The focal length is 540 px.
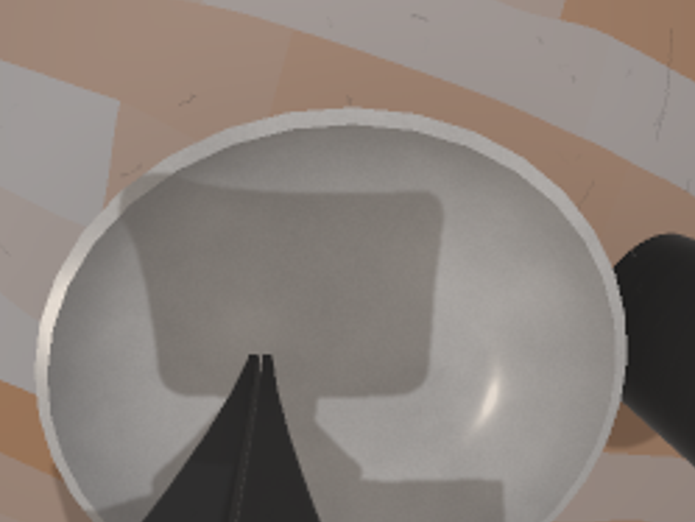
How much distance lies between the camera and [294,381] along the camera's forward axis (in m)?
0.133

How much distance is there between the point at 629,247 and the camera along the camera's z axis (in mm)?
138

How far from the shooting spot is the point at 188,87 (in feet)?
0.376

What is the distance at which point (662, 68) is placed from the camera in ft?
0.413

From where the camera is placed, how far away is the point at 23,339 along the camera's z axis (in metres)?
0.127
